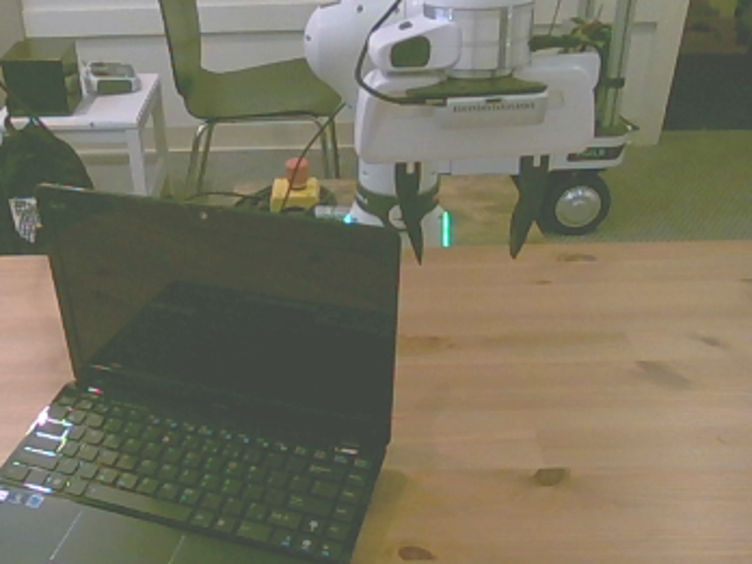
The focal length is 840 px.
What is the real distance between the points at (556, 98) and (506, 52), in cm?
7.1
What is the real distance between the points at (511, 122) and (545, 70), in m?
0.05
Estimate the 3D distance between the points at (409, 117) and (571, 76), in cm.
13.1
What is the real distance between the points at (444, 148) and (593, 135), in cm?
12.3
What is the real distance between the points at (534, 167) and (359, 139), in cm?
15.4
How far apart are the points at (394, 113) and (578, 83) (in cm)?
14.8
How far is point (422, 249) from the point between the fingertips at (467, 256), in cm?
4.7
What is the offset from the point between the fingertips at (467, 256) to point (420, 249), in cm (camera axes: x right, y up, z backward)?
-4.6, 0.5, 1.5
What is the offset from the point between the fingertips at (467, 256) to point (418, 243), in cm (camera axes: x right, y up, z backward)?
-4.8, 1.0, 1.8
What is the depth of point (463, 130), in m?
0.70
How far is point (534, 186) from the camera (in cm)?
72.6
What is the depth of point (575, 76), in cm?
67.5
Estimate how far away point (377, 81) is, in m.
0.67
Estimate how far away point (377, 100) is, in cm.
67.9
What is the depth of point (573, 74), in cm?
67.4
